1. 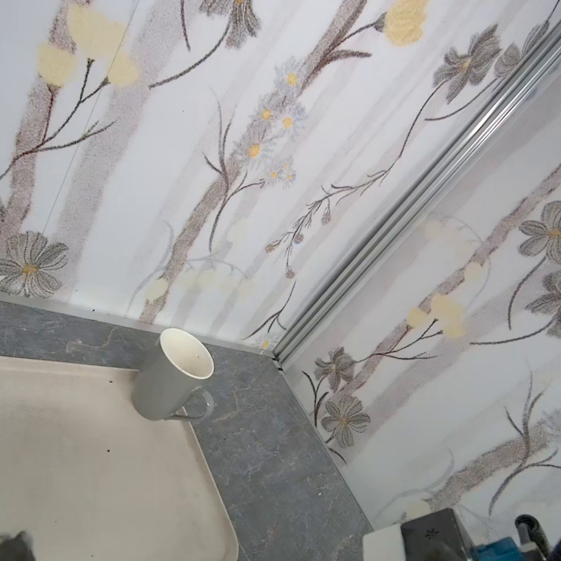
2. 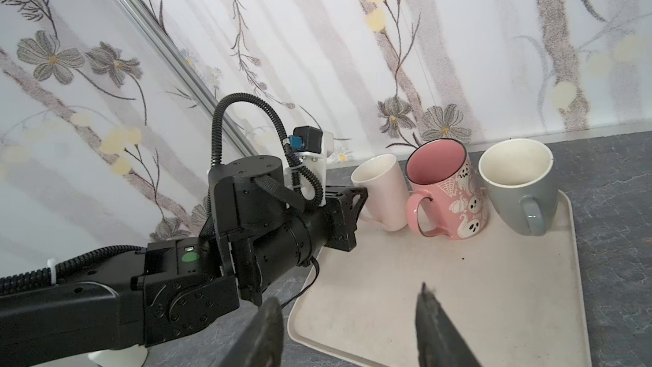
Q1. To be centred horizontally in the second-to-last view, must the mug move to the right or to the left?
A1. Right

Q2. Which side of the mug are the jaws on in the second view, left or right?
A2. Left

